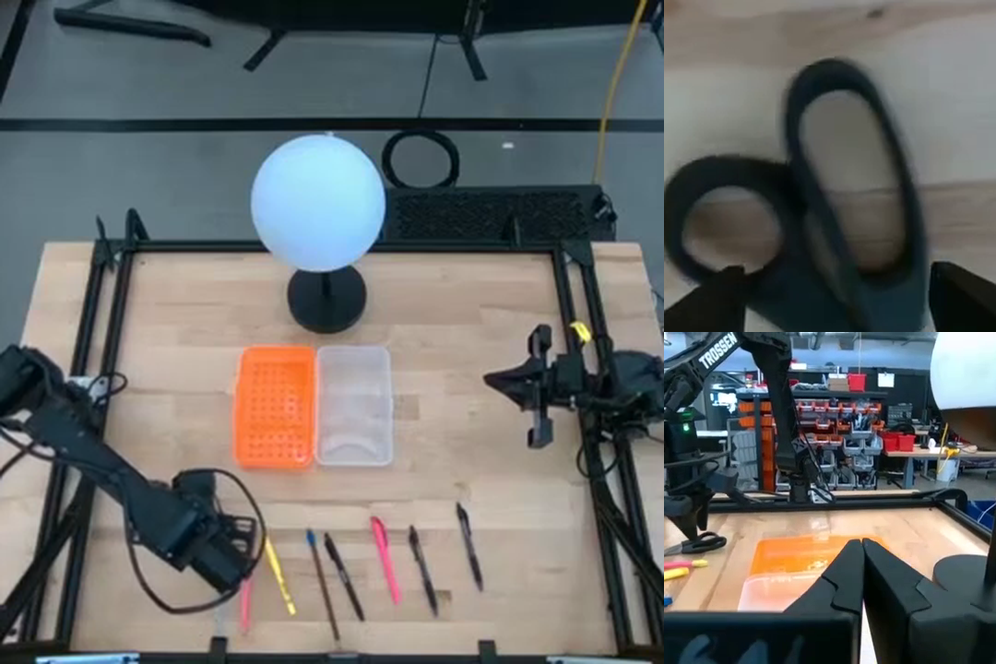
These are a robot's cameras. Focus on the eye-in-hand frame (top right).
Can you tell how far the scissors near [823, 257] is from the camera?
approximately 13.5 cm
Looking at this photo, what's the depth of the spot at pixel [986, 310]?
approximately 8.2 cm
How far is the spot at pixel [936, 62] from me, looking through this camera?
approximately 12.8 cm
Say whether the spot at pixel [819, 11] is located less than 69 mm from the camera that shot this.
no
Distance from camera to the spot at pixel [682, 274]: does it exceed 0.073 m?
yes
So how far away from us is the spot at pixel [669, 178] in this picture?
approximately 13.3 cm
